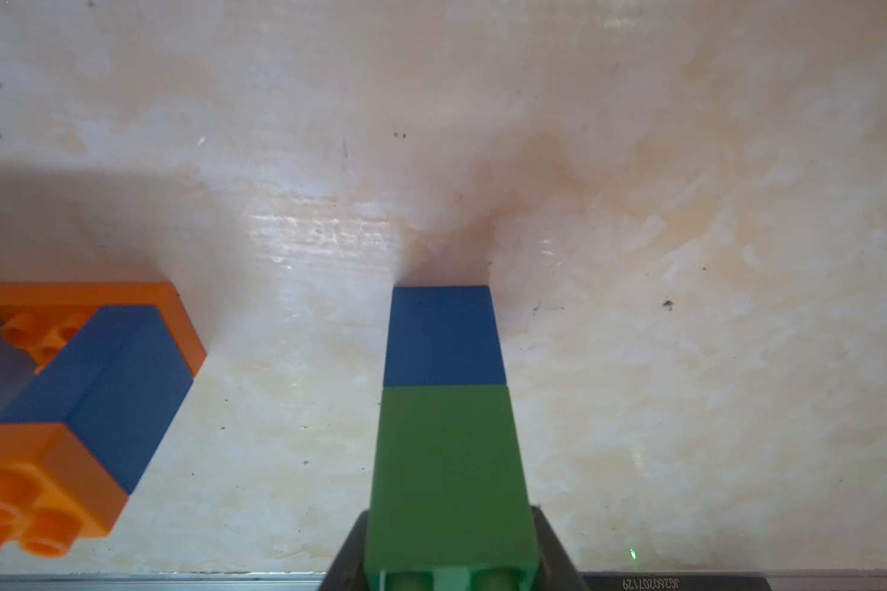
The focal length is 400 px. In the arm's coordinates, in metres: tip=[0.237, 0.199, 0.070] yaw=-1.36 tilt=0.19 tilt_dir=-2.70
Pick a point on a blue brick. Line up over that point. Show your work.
Blue brick: at (444, 339)
Going straight down, the gripper lands at: (440, 341)
Offset right in the picture: about 0.000 m
Offset up in the picture: about 0.025 m
Picture right, in the arm's axes = (cos(yaw), sin(yaw)) = (cos(-1.36), sin(-1.36)) = (0.209, -0.978)
Picture up, in the arm's axes = (-sin(yaw), cos(yaw)) = (0.978, 0.209)
Move = offset right * picture right + offset up * picture up = 0.000 * (0.209, -0.978) + 0.025 * (0.978, 0.209) = (0.024, 0.005) m
New position = tip + move = (0.237, 0.199) + (0.024, 0.005) = (0.261, 0.204) m
Distance to move = sqrt(0.024^2 + 0.005^2) = 0.025 m
Lined up to begin with (within 0.02 m)? 0.025 >= 0.02, so no
